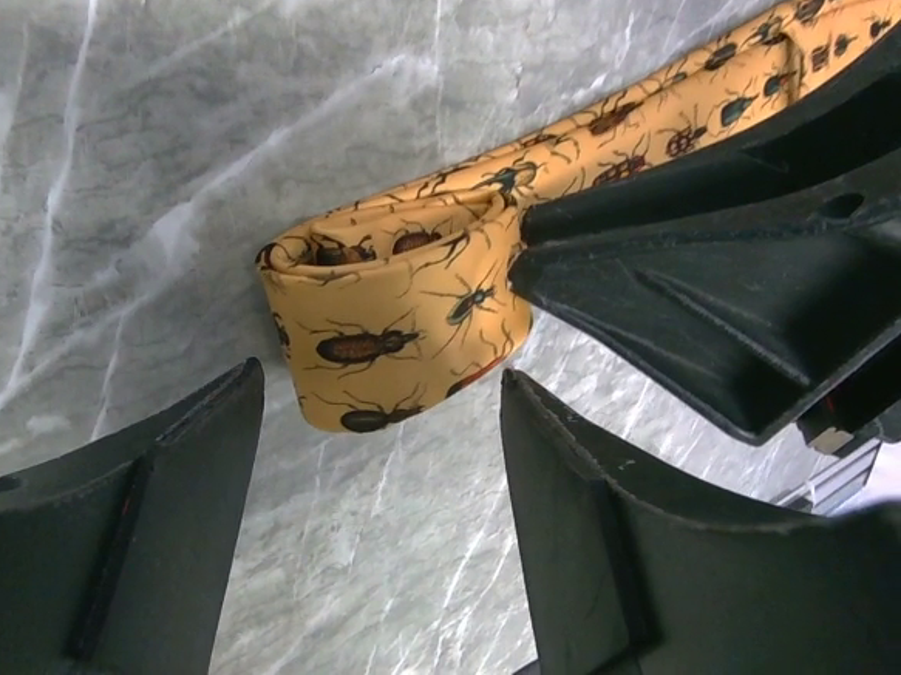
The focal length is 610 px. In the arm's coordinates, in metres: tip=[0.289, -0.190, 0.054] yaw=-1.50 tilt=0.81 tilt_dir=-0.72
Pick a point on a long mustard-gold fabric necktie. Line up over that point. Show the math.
Long mustard-gold fabric necktie: pixel (394, 305)
Where the gripper would land: (374, 376)
Offset right in the image ≈ 0.004 m
Offset up in the image ≈ 0.019 m
Image right, in the arm's axes = (cos(yaw), sin(yaw)) = (cos(-1.50), sin(-1.50)) = (0.071, -0.997)
Image up, in the arm's axes = (-sin(yaw), cos(yaw)) = (0.997, 0.071)
Move = offset right × image right + offset up × image up = 0.004 × (0.071, -0.997) + 0.019 × (0.997, 0.071) = (0.019, -0.003) m
Target = tip + move = (0.289, -0.190) + (0.019, -0.003) = (0.308, -0.193) m
Distance to move = √(0.019² + (-0.003)²) = 0.019 m
Lined up before the move (within 0.02 m)? 0.019 < 0.02, so yes
